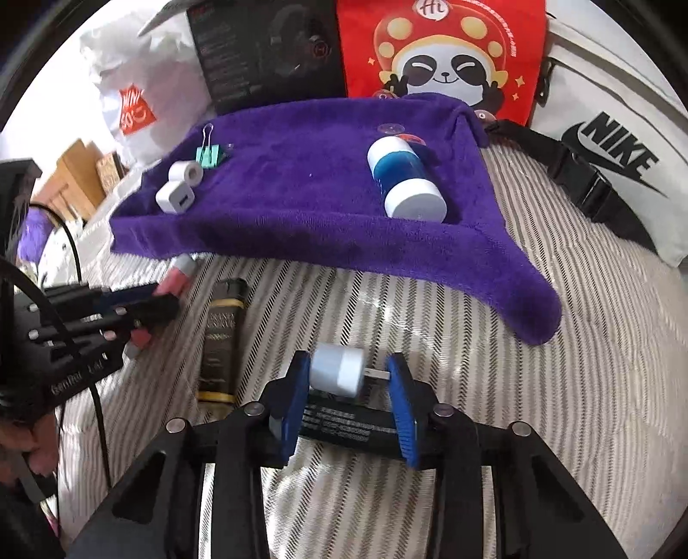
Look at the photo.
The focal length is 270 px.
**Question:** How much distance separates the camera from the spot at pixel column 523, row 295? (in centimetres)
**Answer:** Estimated at 11.4 centimetres.

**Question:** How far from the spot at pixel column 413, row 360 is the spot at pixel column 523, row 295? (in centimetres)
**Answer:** About 6.6 centimetres, straight-line.

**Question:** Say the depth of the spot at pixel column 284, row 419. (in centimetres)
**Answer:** Looks like 7.2 centimetres.

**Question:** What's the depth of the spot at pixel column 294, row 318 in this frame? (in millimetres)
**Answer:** The spot at pixel column 294, row 318 sits about 144 millimetres away.

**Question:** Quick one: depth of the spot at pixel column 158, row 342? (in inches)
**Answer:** I'd estimate 5.7 inches.

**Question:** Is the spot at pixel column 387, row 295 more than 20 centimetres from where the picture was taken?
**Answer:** No

